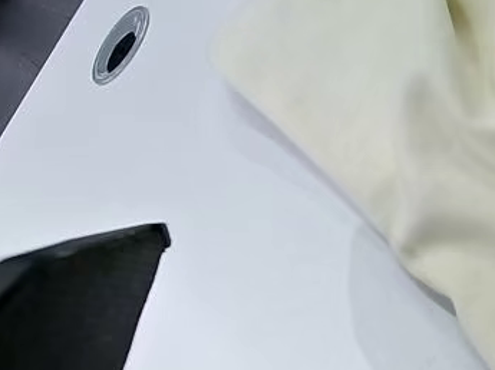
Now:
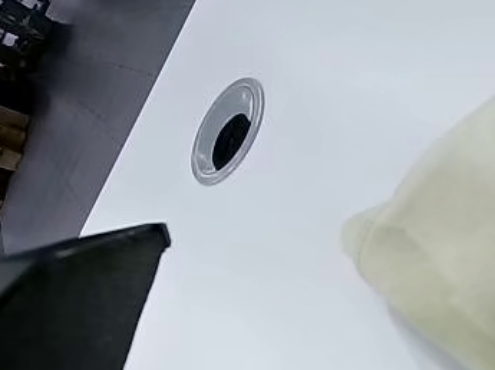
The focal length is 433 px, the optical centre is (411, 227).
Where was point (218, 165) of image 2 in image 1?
[110, 69]
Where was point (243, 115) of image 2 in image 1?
[132, 33]
